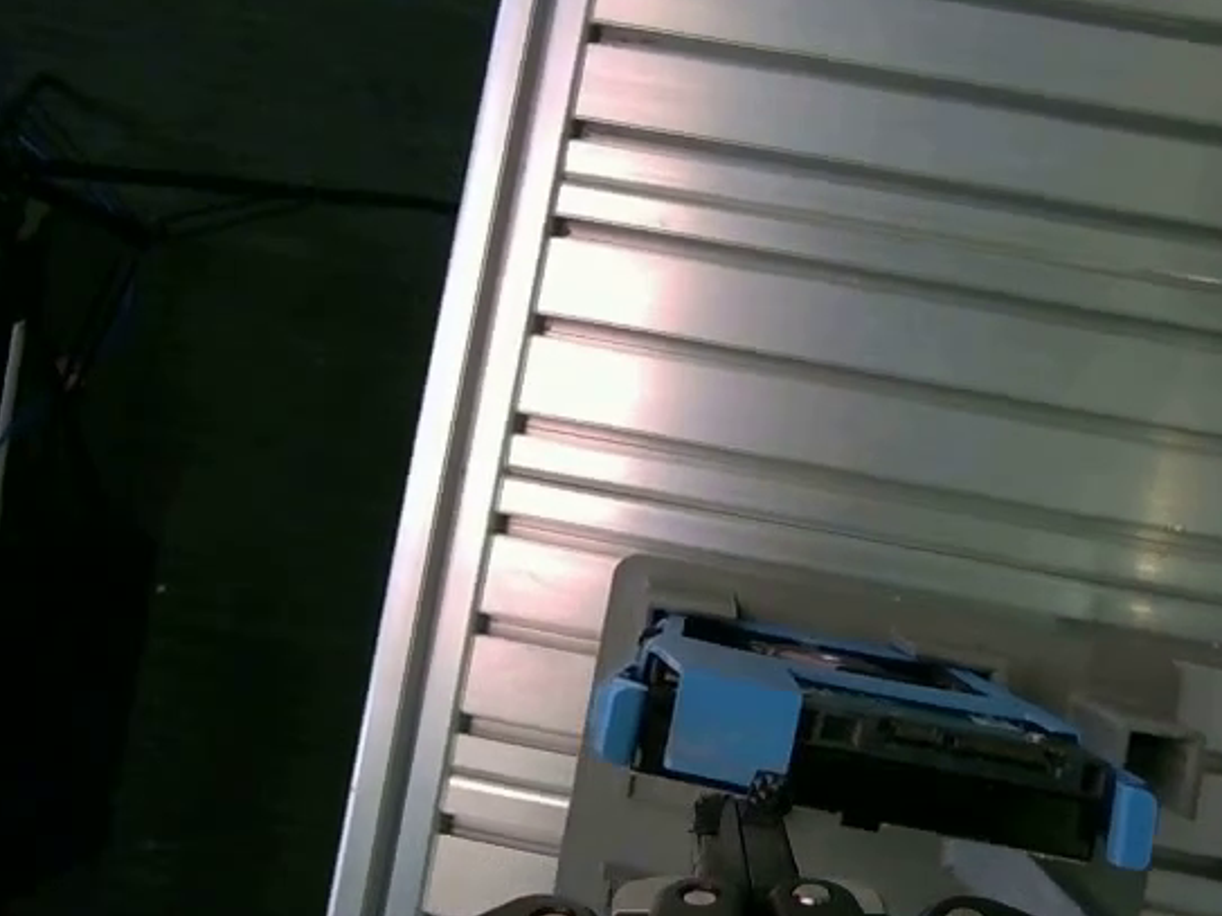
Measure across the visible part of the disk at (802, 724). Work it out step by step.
Actual span ≈ 11.4 cm
Opposite edges: (602, 685), (1150, 792)
Apparent span = √((1150 − 602)² + (792 − 685)²) = 558 px
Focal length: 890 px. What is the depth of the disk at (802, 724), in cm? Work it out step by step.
Distance from the camera = focal length × actual span ÷ apparent span = 890 × 11.4 ÷ 558 = 18.2 cm
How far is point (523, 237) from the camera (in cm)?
35.3
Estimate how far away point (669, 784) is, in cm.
32.8
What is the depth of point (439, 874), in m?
0.346
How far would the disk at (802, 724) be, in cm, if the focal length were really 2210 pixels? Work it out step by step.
Distance from the camera = focal length × actual span ÷ apparent span = 2210 × 11.4 ÷ 558 = 45.2 cm
